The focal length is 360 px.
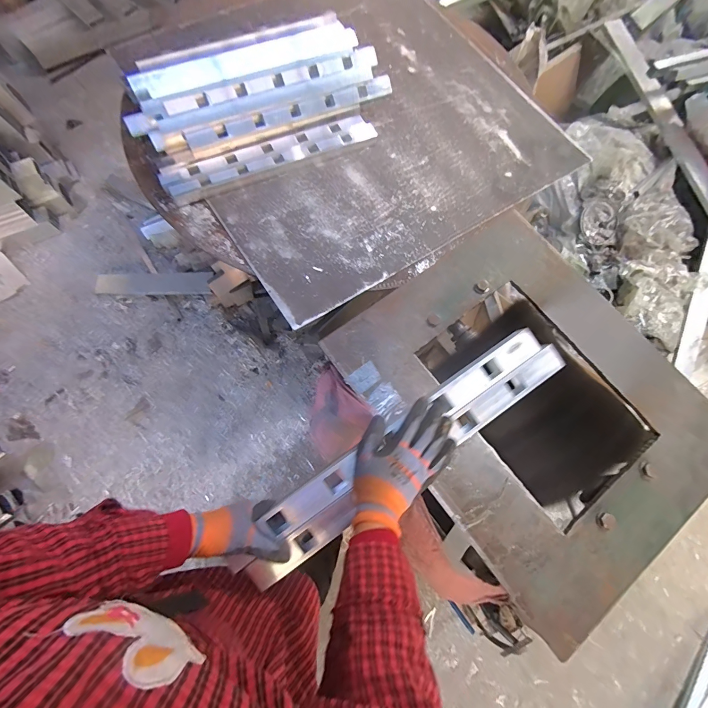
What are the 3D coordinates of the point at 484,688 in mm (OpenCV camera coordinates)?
(395, 1014, 1088)

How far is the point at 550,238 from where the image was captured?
128.6 centimetres

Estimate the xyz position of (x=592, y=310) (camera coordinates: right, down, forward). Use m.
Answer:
(0.456, -0.084, 0.687)

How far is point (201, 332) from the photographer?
1367mm

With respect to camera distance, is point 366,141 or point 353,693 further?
point 366,141

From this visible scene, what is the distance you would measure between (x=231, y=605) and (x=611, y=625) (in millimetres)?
1324

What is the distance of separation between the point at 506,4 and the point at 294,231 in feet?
5.036

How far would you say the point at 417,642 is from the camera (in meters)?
0.346

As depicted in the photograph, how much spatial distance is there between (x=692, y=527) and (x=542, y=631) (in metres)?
1.167

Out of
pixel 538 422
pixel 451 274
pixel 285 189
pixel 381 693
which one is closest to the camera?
pixel 381 693

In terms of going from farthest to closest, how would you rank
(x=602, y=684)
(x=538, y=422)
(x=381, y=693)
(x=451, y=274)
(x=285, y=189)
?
(x=602, y=684) → (x=285, y=189) → (x=451, y=274) → (x=538, y=422) → (x=381, y=693)

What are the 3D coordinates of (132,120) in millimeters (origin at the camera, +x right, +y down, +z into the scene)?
(-528, -556, 856)

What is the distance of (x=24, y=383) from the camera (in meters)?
1.289

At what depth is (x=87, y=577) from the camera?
0.340 m

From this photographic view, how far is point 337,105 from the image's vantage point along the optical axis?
914mm

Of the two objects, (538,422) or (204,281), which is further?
(204,281)

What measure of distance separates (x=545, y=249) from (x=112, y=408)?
1423mm

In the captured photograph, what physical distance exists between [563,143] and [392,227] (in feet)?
1.853

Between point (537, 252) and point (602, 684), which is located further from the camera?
point (602, 684)

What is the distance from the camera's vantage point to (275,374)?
4.441 ft

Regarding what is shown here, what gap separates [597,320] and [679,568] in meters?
1.118

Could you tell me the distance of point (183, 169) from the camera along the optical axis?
857 millimetres

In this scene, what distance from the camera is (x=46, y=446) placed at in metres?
1.250
